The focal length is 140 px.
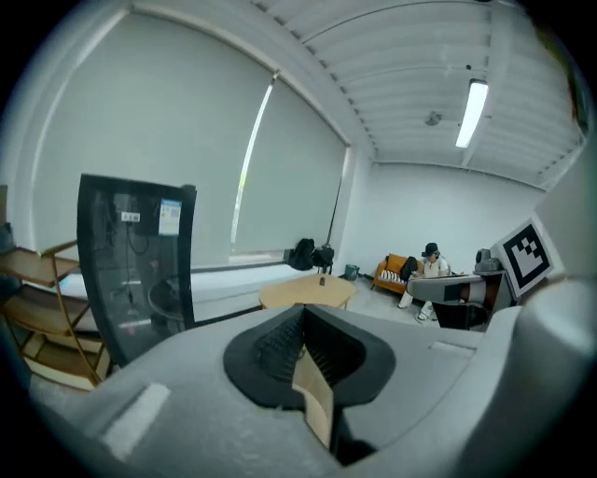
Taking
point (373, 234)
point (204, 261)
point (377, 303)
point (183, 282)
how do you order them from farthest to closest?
point (373, 234) → point (377, 303) → point (204, 261) → point (183, 282)

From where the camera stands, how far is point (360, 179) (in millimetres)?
2628

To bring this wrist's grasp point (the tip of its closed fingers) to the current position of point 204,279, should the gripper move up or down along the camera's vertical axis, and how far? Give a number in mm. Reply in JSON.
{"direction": "down", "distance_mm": 331}

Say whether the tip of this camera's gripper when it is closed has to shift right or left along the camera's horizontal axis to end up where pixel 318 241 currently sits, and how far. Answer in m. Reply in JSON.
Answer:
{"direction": "right", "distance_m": 0.284}

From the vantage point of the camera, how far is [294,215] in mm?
1794

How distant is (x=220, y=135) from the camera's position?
94.0 centimetres

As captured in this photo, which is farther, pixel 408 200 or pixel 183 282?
pixel 408 200

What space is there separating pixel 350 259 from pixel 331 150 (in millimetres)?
2237

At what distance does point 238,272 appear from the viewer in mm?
1392

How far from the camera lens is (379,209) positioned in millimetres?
3025

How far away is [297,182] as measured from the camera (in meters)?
1.71

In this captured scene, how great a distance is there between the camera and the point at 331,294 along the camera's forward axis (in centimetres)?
120.5

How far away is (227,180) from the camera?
3.592 ft

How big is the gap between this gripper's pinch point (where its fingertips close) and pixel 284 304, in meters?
0.94

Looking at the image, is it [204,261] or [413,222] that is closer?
[204,261]

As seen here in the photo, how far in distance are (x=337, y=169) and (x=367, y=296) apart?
2.32 metres

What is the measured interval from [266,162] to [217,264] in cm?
113.5

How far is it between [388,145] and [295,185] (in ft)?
8.08

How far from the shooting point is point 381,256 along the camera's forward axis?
2.97 metres

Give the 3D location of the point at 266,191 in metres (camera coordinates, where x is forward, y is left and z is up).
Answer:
(1.414, 0.363, 0.463)

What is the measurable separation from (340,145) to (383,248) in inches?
93.01

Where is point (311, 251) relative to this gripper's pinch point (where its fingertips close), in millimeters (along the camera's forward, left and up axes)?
(1832, -130, -161)

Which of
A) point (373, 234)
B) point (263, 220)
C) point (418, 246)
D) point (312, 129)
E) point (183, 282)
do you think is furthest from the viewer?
point (373, 234)

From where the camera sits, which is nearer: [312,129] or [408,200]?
[312,129]

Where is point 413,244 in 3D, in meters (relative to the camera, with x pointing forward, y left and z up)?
(2.533, -2.386, -0.170)

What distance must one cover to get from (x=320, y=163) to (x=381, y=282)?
231.7cm

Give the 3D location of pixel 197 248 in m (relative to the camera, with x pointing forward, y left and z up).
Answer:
(1.027, 0.870, -0.106)
